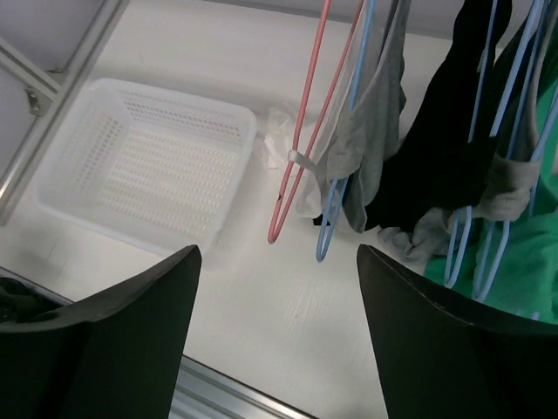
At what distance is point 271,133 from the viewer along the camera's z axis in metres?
0.649

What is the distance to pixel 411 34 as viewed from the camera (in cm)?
67.2

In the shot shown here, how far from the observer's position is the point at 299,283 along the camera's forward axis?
1.835 ft

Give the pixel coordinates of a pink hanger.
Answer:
(296, 133)

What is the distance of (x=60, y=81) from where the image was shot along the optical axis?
71.7cm

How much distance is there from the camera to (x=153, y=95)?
0.599 meters

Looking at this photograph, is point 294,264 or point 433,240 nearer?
point 433,240

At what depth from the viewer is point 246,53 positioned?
716mm

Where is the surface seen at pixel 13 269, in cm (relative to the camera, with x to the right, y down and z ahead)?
(-51.8, 10.8, 65.5)

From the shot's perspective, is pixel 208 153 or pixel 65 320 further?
pixel 208 153

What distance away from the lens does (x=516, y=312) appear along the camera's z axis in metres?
0.204

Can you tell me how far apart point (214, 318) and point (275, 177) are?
0.265 m

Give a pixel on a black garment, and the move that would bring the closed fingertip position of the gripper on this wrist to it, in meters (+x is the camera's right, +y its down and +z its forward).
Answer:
(453, 131), offset (0.175, -0.100, 0.187)

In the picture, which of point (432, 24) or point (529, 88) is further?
point (432, 24)

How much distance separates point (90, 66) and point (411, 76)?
701mm

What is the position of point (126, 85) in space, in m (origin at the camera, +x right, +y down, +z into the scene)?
(-0.277, -0.231, 0.611)

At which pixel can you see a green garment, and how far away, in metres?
(523,271), 0.206 metres

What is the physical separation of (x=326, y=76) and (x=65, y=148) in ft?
1.646

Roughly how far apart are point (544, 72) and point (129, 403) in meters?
0.367

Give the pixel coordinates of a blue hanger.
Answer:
(356, 80)

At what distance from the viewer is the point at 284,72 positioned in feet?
2.251
